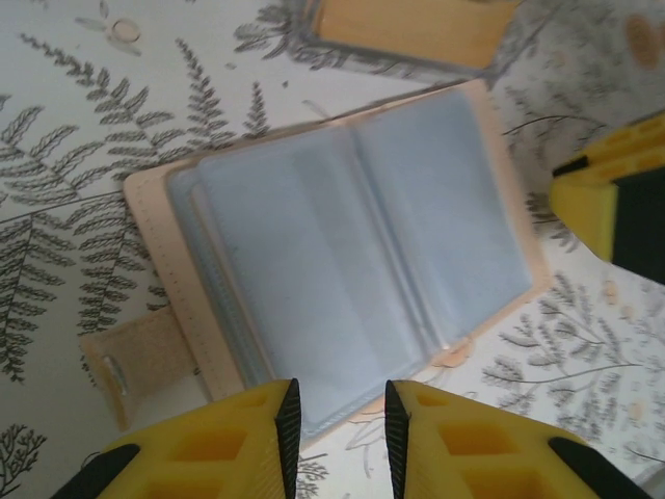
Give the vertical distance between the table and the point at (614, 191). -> It's 0.052m up.
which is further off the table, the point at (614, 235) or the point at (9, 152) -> The point at (614, 235) is higher.
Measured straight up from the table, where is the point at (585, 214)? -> Its height is 0.035m.
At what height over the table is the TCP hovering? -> I'd estimate 0.050m.
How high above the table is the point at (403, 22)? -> It's 0.019m up.
